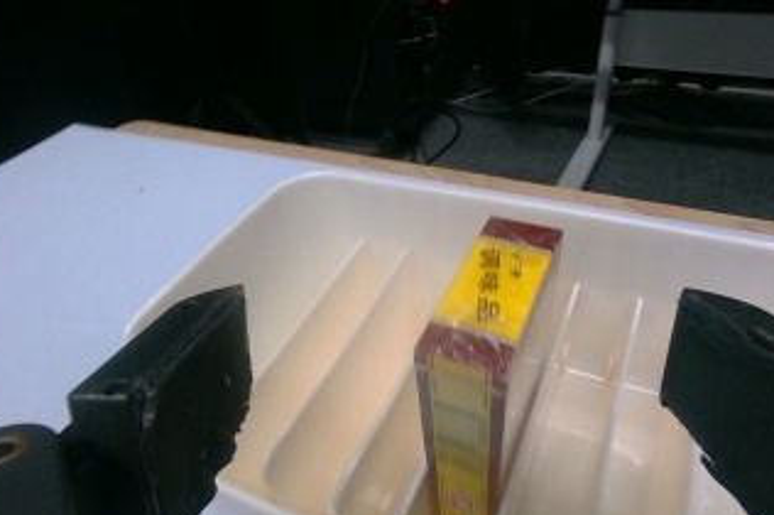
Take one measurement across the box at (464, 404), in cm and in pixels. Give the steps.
Actual size ~ 9.6 cm
Edge pixels: (433, 507), (520, 223)
Size in pixels = sqrt((520 - 433)**2 + (507 - 223)**2) = 297 px
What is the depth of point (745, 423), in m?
0.075
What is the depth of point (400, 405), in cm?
19.5
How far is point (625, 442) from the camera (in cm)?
23.1
